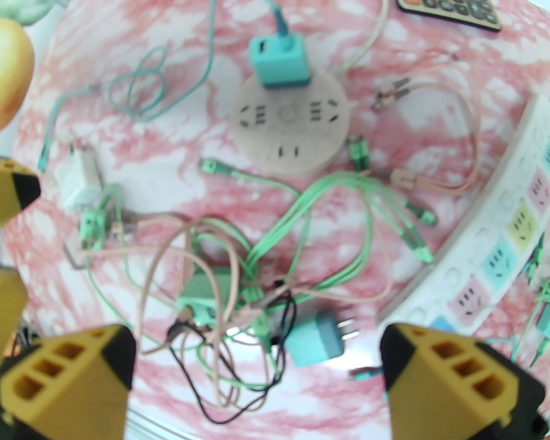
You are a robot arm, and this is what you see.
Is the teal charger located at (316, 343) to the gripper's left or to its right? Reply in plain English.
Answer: Aligning the TCP with the teal charger located at (316, 343) requires a shift to the right.
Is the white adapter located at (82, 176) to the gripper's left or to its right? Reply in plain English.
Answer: Aligning the TCP with the white adapter located at (82, 176) requires a shift to the left.
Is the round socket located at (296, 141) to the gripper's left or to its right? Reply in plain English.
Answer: Aligning the TCP with the round socket located at (296, 141) requires a shift to the right.
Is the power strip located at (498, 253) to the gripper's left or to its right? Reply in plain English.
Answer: Aligning the TCP with the power strip located at (498, 253) requires a shift to the right.
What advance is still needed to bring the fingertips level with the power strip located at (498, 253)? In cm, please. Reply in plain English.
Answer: The approach depth from the fingertips to the power strip located at (498, 253) is about 7.4 cm.
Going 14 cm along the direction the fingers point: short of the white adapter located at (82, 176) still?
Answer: yep
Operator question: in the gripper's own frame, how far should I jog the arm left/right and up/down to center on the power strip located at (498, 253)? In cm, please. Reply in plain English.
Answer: The in-plane displacement from the gripper axis to the power strip located at (498, 253) amounts to 19.6 cm right and 2.5 cm down.
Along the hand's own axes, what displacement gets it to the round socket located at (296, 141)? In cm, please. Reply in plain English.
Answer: In the end effector's own frame, reaching the round socket located at (296, 141) takes a move of 2.8 cm right, 3.0 cm up and 16.2 cm forward.
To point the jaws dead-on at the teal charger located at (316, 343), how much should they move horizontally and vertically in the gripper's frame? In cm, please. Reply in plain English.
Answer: The alignment correction needed for the teal charger located at (316, 343) in the end effector's frame is 4.5 cm right and 10.9 cm down.
